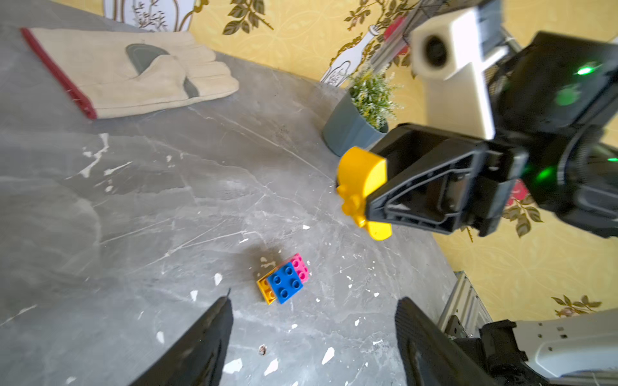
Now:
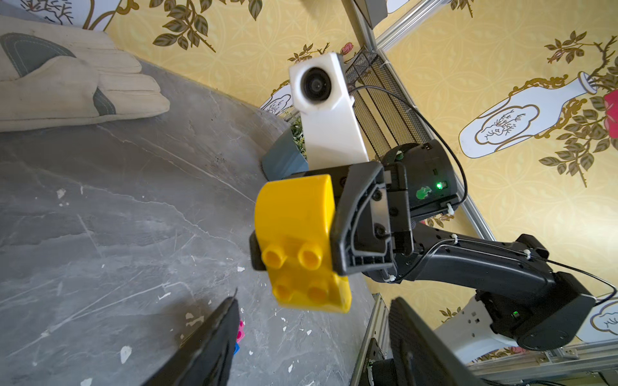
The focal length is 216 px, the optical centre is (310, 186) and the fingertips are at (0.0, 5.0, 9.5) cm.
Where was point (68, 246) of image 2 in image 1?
[176, 196]
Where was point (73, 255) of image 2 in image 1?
[180, 202]
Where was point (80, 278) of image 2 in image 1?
[185, 219]
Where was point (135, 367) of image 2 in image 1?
[225, 290]
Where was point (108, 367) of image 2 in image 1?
[207, 285]
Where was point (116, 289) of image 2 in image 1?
[208, 230]
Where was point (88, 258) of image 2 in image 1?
[189, 206]
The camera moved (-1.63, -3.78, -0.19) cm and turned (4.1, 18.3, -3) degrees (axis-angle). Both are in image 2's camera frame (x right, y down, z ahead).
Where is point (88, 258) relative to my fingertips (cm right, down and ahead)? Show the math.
In image 1: (189, 206)
Lens distortion: small
With the camera's turn undone = (189, 206) rotated by (-4.1, -18.3, 3) degrees = (70, 220)
Parallax in y = 220 − 258 = -38 px
Pixels from centre = 220 − 186 = 34 px
Depth = (focal length × move down − pixels from centre × move ahead) / parallax = (216 × (-3.78) − 34 × (-0.19)) / (-38) = (-816.48 − (-6.46)) / (-38) = -810.02 / (-38) = 21.3 cm
Right of the camera ≈ -21.9 cm
Down from the camera ≈ 6.7 cm
From the fingertips = (right, down, depth) − fingertips = (-21.9, 6.7, 21.3) − (0.0, 5.0, 9.5) = (-21.9, 1.7, 11.8) cm
Is that point where the fingertips would close? no
